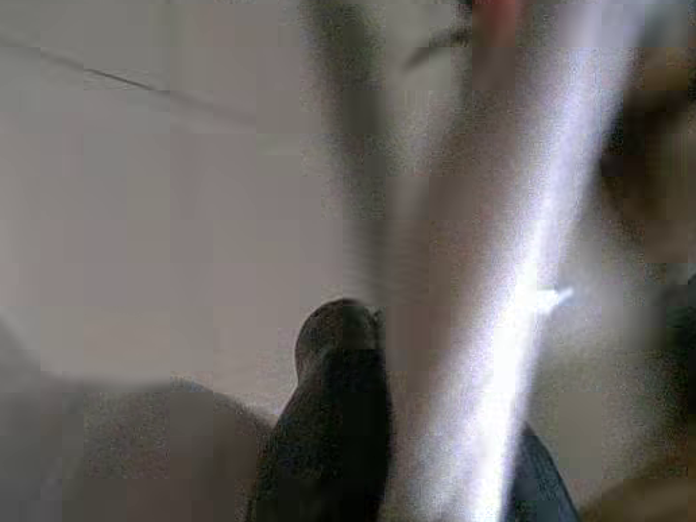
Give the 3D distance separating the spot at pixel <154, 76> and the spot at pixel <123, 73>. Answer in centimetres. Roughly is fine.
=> 4
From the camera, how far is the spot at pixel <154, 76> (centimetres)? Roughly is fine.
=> 80
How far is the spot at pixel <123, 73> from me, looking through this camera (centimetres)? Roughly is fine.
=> 78
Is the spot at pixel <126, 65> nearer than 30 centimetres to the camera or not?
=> no
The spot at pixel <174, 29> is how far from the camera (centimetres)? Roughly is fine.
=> 83
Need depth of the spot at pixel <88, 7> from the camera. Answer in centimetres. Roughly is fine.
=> 77
